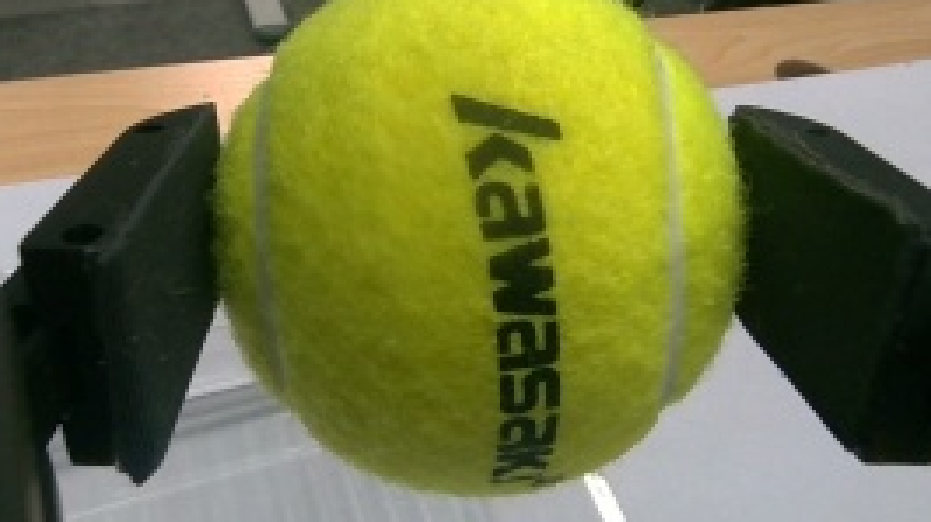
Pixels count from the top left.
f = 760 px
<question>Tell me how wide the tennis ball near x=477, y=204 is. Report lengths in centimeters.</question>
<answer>5.3 cm</answer>
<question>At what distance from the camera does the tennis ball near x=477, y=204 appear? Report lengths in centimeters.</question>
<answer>6.3 cm</answer>
